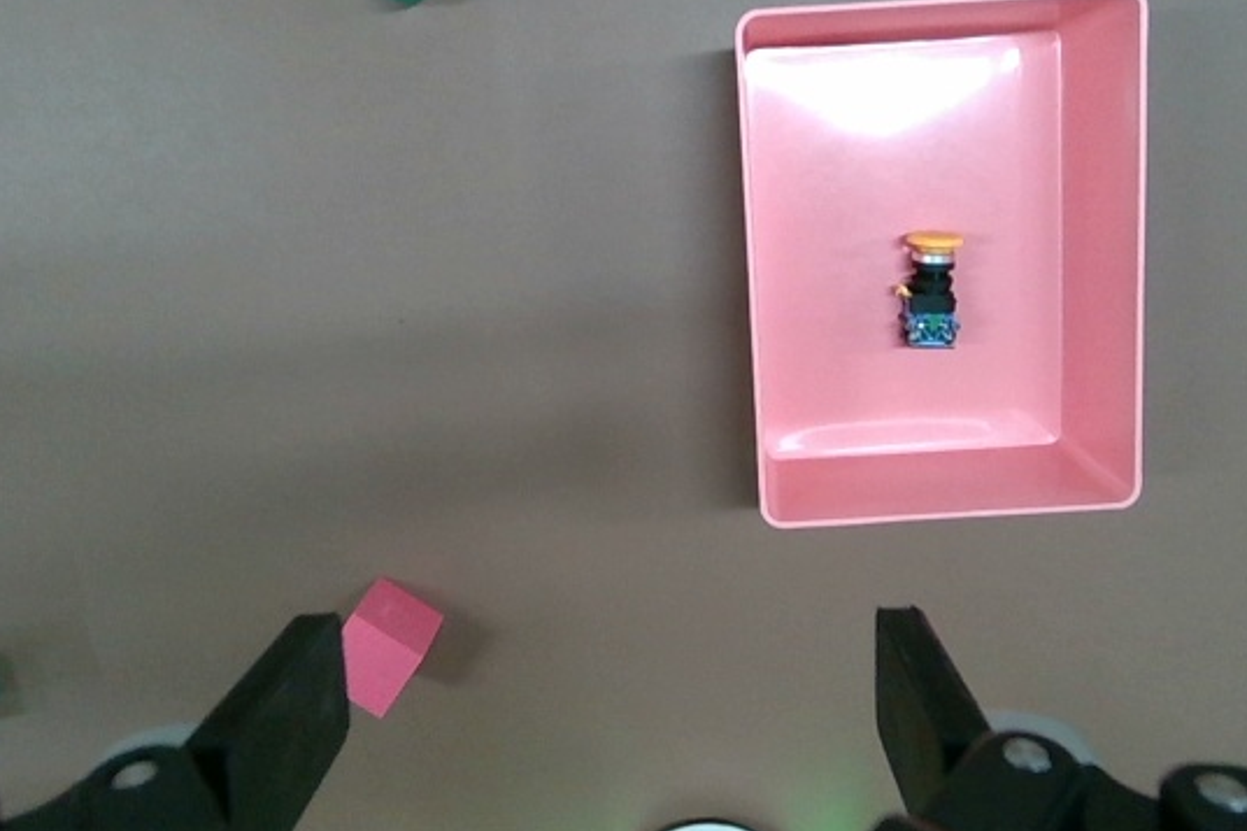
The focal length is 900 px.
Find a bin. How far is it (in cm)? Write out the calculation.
Location: (1108, 247)
Opposite edges: (939, 0), (966, 514)
Size in pixels = √((966 - 939)² + (514 - 0)²) = 515 px
True size ≈ 32.8 cm
Depth = focal length × true size / size in pixels = 900 × 32.8 / 515 = 57.3 cm
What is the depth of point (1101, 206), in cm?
58.9
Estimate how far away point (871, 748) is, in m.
0.710
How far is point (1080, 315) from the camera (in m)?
0.626
